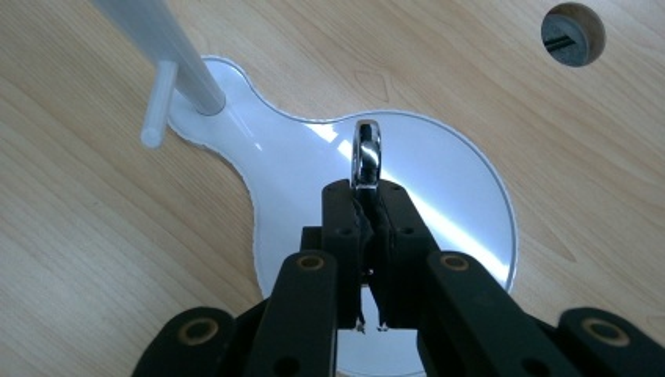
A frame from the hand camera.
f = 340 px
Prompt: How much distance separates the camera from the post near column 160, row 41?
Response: It's roughly 0.130 m from the lens.

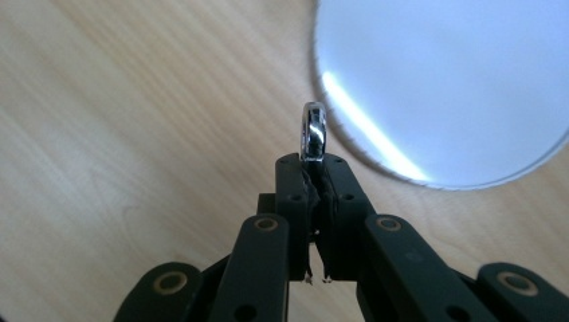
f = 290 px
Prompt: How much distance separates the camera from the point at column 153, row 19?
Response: It's roughly 0.174 m from the lens.

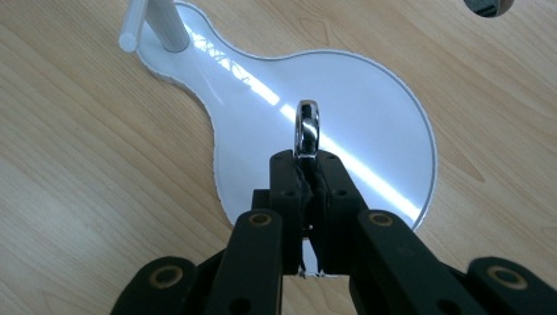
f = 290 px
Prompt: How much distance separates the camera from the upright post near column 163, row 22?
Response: It's roughly 0.172 m from the lens.

